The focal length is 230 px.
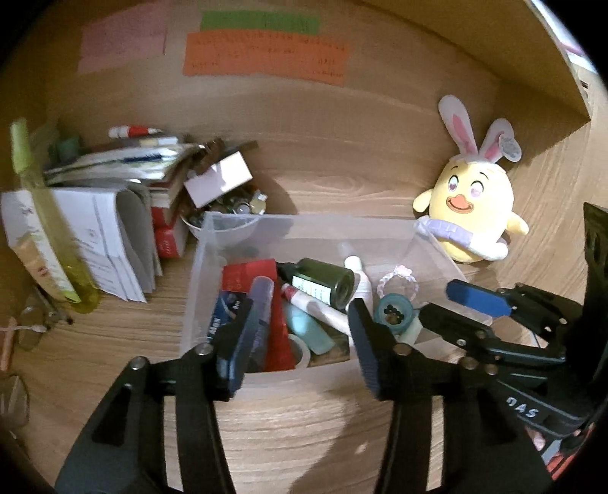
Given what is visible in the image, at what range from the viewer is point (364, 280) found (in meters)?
0.256

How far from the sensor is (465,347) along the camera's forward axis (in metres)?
0.100

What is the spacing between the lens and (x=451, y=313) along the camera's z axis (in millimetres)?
122

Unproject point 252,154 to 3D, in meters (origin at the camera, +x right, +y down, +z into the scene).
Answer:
(-0.070, -0.124, 0.298)

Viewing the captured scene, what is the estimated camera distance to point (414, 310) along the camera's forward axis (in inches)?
9.22

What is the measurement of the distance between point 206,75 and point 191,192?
0.499 feet

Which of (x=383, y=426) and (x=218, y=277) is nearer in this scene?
(x=383, y=426)

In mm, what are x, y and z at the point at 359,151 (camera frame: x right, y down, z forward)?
(85, -143, 326)

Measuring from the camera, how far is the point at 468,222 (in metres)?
0.280

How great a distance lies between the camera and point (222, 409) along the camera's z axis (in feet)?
0.485

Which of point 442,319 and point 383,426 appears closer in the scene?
point 442,319

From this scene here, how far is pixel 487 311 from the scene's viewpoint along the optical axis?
0.132 metres

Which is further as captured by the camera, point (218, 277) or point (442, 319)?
point (218, 277)

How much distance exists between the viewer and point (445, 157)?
13.88 inches

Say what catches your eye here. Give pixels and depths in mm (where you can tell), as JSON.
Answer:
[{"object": "red cap", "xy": [287, 291], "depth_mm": 214}, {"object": "purple capped tube", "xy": [260, 296], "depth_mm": 179}, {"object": "red flat packet", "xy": [251, 277]}, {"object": "clear plastic storage bin", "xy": [228, 243]}, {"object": "wooden tabletop", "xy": [114, 342], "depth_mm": 162}, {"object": "dark green round bottle", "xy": [323, 283], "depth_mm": 207}]

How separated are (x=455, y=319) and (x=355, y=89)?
0.298 m

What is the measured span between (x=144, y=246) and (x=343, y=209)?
30.3cm

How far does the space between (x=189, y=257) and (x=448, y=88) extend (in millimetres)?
473
